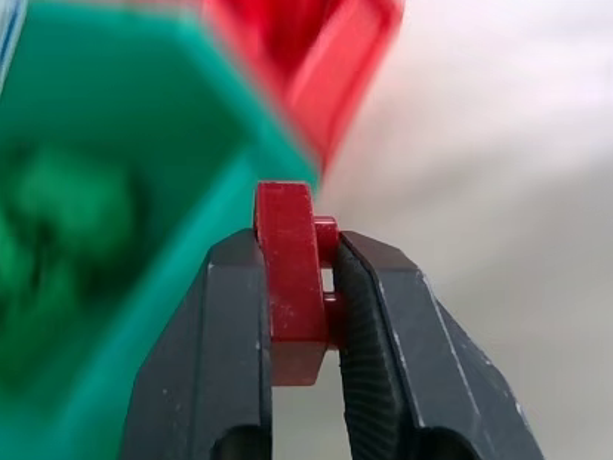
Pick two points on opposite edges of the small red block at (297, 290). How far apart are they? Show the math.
Actual size ≈ 3.6 cm
Endpoints: (295, 182), (300, 384)
Apparent size = √((300 - 295)² + (384 - 182)²) = 202 px
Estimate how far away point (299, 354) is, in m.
0.086
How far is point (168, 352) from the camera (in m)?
0.066
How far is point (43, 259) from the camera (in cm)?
17.6
